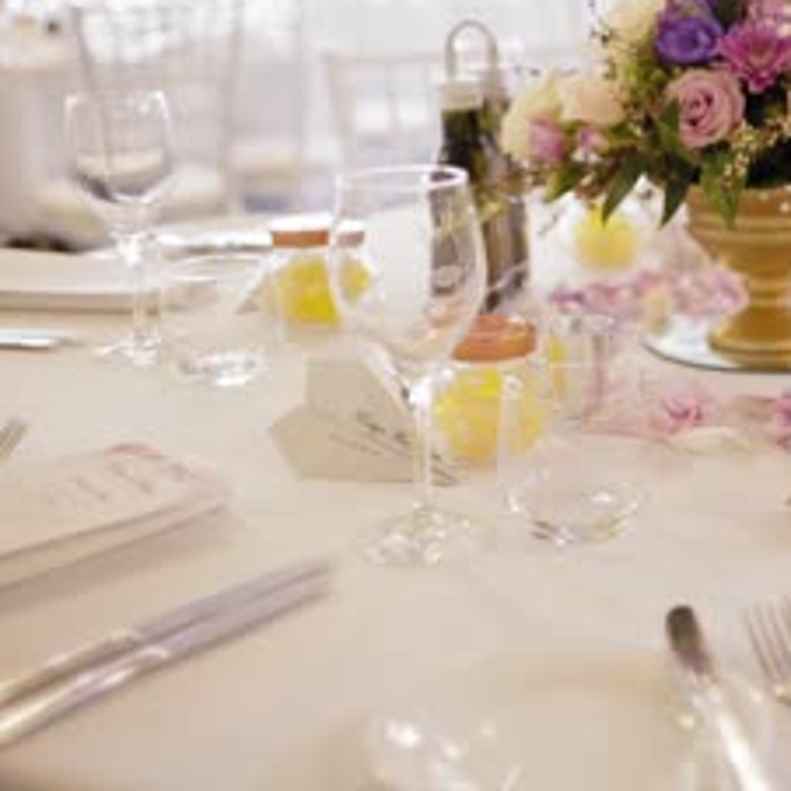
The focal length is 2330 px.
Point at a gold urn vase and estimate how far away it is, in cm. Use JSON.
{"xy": [771, 271], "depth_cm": 153.3}
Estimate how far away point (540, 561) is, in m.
1.180
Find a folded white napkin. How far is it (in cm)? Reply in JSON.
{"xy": [29, 281], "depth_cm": 170.3}
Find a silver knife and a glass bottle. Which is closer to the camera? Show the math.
Silver knife: pixel (96, 652), depth ≈ 107.9 cm
Glass bottle: pixel (488, 183), depth ≈ 162.3 cm
Comparison: 107.9 < 162.3
Closer: silver knife
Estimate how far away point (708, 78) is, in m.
1.428
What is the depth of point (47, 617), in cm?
112.7
